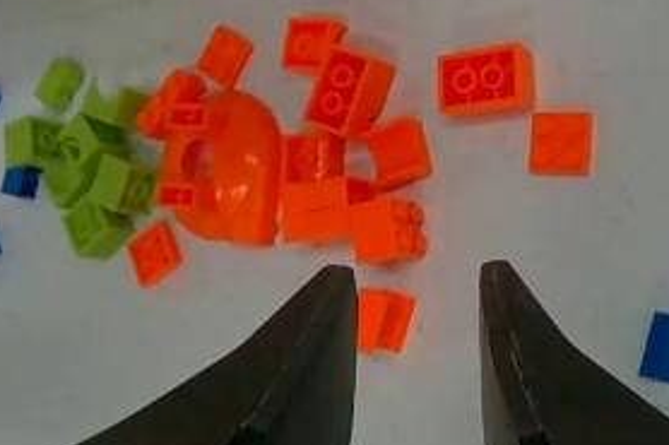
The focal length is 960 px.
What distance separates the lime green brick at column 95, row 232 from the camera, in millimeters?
Estimated at 304 mm.
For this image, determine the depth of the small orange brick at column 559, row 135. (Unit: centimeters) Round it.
The small orange brick at column 559, row 135 sits about 25 cm away.
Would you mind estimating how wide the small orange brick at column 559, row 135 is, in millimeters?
Just about 16 mm.
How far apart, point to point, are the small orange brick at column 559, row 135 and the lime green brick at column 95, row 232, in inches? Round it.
roughly 6 in
